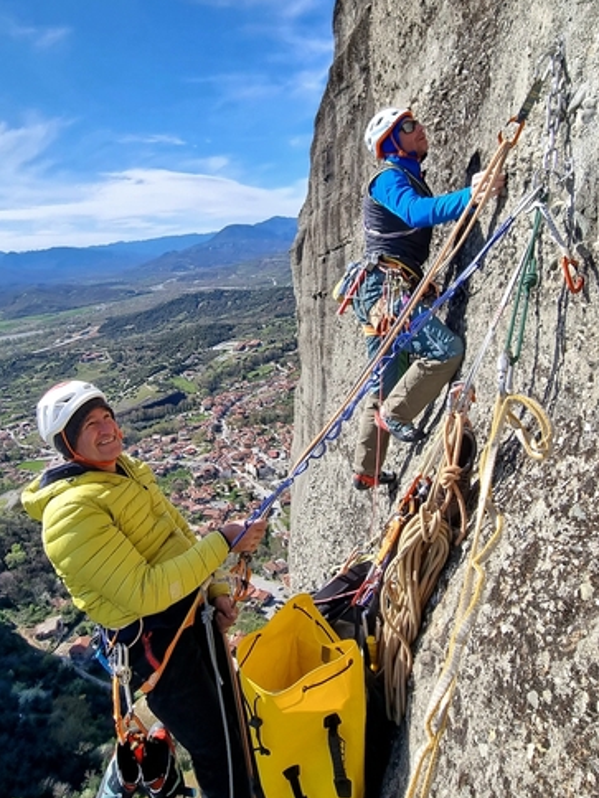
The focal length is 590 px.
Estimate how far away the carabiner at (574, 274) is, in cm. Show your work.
Opposite edges: (566, 254), (575, 294)
True span: about 16.1 cm
Apparent span = sqrt((575 - 566)^2 + (294 - 254)^2) = 41 px
Depth = focal length * true span / apparent span = 590 * 16.1 / 41 = 231.7 cm
